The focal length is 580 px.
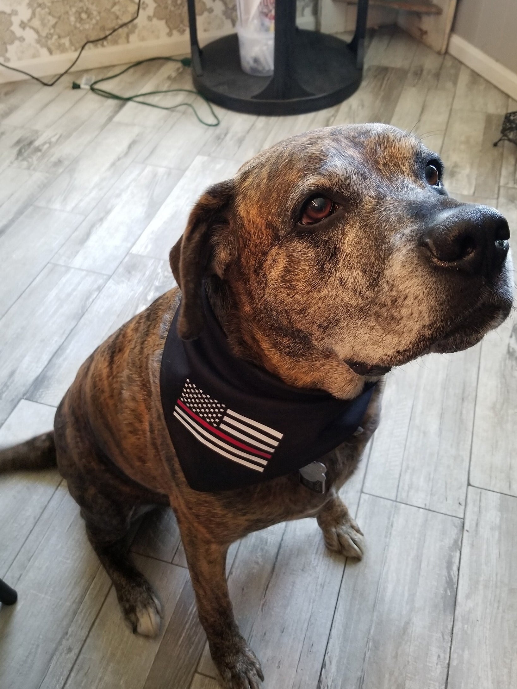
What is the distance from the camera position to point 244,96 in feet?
11.2

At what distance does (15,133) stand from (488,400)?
9.59 feet

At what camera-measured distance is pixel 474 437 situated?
1936mm

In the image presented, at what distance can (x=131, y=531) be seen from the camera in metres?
1.74

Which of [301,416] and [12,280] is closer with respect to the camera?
[301,416]

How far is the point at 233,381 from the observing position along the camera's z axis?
117 cm

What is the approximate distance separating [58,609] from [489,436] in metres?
1.42

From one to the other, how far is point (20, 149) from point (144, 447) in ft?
8.28

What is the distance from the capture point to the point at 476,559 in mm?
1662

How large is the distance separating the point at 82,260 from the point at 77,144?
1.02 meters

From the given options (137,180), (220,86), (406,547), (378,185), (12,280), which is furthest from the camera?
(220,86)

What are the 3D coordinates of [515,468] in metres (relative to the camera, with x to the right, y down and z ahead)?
(0.81, 0.39, 1.85)

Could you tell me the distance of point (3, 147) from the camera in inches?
126

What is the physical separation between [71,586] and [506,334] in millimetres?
1736

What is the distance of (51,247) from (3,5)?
1970 mm

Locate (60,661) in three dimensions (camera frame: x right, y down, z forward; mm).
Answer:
(-513, 819, 1495)

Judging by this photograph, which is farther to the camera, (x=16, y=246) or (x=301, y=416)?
(x=16, y=246)

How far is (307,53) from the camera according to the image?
378 centimetres

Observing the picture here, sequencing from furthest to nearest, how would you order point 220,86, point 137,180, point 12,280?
point 220,86, point 137,180, point 12,280

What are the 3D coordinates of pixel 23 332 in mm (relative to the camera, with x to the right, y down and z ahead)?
(-936, -46, 2278)

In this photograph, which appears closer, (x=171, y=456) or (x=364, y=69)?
(x=171, y=456)

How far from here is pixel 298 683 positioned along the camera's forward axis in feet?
4.77

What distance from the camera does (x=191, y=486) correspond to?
46.4 inches
